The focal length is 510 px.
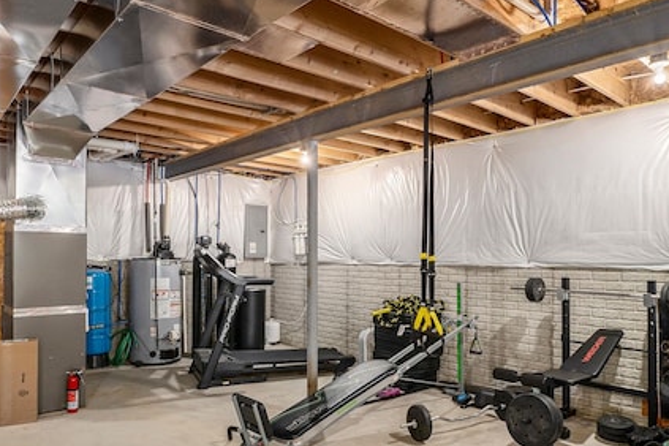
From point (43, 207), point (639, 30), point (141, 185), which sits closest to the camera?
point (639, 30)

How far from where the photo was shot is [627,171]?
3943 millimetres

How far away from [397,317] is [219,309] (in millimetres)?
1828

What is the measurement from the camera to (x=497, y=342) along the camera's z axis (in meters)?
4.81

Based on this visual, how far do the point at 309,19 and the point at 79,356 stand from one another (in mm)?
3412

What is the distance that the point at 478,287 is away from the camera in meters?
5.00

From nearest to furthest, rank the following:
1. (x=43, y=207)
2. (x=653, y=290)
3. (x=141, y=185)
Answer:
(x=653, y=290) → (x=43, y=207) → (x=141, y=185)

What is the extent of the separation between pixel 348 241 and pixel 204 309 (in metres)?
2.05

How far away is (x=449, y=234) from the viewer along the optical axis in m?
5.20

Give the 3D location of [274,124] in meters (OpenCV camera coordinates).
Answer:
(-0.53, -0.87, 4.67)

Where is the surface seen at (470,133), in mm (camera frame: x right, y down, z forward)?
(1421, -922, 5368)

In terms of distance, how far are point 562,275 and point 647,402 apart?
1177 mm

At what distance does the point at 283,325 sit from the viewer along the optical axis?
7.47m

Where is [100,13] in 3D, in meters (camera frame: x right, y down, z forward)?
(-1.22, -1.09, 2.81)

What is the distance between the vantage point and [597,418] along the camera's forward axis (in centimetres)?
401

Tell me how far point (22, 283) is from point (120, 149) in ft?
5.80

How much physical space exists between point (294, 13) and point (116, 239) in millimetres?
4676

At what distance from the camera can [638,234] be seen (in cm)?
389

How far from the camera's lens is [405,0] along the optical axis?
2500 millimetres

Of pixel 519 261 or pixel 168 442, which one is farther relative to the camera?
pixel 519 261

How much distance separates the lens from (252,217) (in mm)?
7541

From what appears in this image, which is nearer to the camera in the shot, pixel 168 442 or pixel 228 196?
pixel 168 442

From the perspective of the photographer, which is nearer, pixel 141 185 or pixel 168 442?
pixel 168 442
